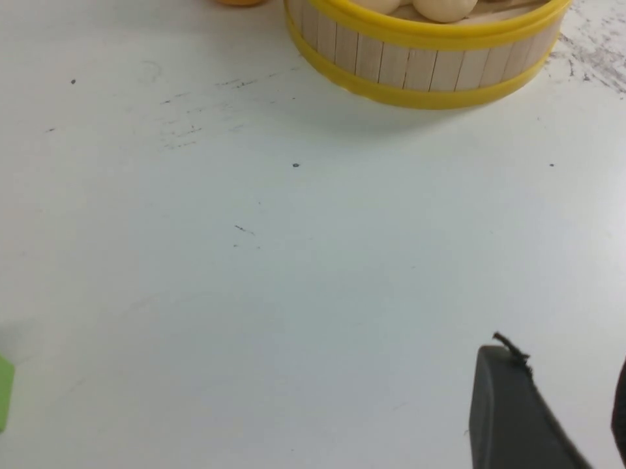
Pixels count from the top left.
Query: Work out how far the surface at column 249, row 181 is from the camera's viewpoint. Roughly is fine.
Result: 39 cm from the camera.
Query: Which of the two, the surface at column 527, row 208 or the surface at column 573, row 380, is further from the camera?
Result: Probably the surface at column 527, row 208.
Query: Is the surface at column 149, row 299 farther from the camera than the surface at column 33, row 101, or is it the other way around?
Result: The surface at column 33, row 101 lies farther out.
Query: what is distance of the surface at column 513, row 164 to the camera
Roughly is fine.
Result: Its depth is about 40 cm.
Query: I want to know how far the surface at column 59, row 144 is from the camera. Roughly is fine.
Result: About 41 cm.
